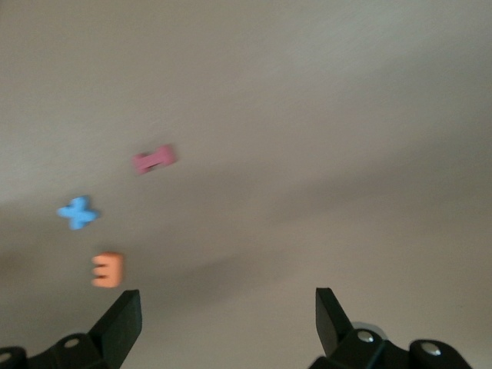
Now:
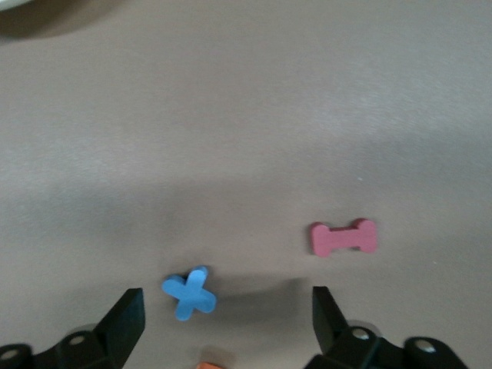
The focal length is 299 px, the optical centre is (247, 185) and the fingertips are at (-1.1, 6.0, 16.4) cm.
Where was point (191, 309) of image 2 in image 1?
[79, 221]
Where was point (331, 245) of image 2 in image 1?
[143, 166]
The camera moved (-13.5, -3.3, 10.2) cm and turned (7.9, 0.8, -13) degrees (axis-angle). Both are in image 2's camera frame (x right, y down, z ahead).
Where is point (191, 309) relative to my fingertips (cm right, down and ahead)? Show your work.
Match in image 1: (79, 221)
Lens distortion: small
With the camera's turn undone = (79, 221) rotated by (-7.9, -0.8, 13) degrees = (62, 223)
Parallax in x = 62 − 191 = -129 px
Pixels from centre = 62 − 247 = -185 px
Depth = (focal length × move right − pixels from centre × move ahead) ÷ parallax = (299 × (-13.5) − (-185) × 10.2) ÷ (-129) = (-4036.5 − (-1887)) ÷ (-129) = -2149.5 ÷ (-129) = 16.7 cm
Right of the camera = (x − centre x) × depth ÷ focal length = (191 − 247) × 16.7 ÷ 299 = -3.1 cm
Down from the camera = (y − centre y) × depth ÷ focal length = (309 − 185) × 16.7 ÷ 299 = 6.9 cm
From the fingertips = (right, down, depth) − fingertips = (-3.1, 6.9, 16.7) − (-1.1, 6.0, 16.4) = (-2.0, 0.9, 0.3) cm
Between the fingers? maybe
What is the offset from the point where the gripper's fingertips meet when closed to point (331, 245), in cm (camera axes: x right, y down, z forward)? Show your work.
Match in image 1: (143, 166)
Lens distortion: small
With the camera's turn undone = (143, 166) rotated by (-7.9, -0.8, 13) degrees = (141, 184)
Parallax in x = 141 − 331 = -190 px
Pixels from centre = 141 − 247 = -106 px
Depth = (focal length × move right − pixels from centre × move ahead) ÷ parallax = (299 × (-13.5) − (-106) × 10.2) ÷ (-190) = (-4036.5 − (-1081.2)) ÷ (-190) = -2955.3 ÷ (-190) = 15.6 cm
Right of the camera = (x − centre x) × depth ÷ focal length = (331 − 247) × 15.6 ÷ 299 = 4.4 cm
Down from the camera = (y − centre y) × depth ÷ focal length = (245 − 185) × 15.6 ÷ 299 = 3.1 cm
From the fingertips = (right, down, depth) − fingertips = (4.4, 3.1, 15.6) − (-1.1, 6.0, 16.4) = (5.5, -2.9, -0.8) cm
Between the fingers? no
